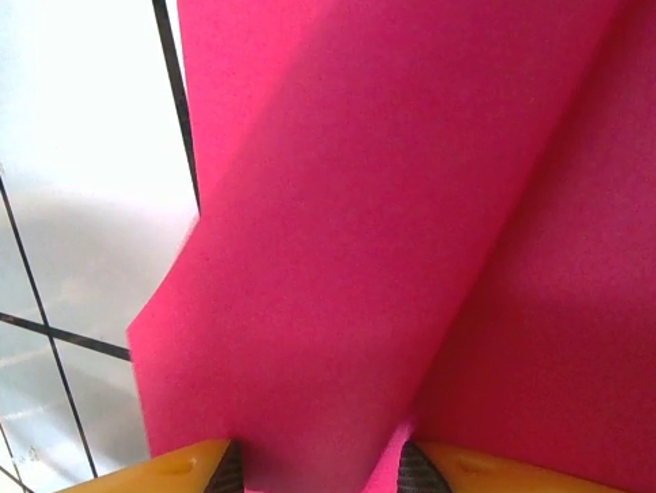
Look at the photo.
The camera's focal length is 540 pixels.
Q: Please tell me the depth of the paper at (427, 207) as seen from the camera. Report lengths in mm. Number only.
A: 73
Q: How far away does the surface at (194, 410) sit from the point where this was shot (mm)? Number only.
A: 115
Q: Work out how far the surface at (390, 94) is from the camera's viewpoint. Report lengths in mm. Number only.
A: 72
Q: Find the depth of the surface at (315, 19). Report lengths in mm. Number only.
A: 76
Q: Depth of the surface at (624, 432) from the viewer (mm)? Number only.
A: 67
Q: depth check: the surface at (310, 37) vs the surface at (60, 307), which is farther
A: surface at (60, 307)
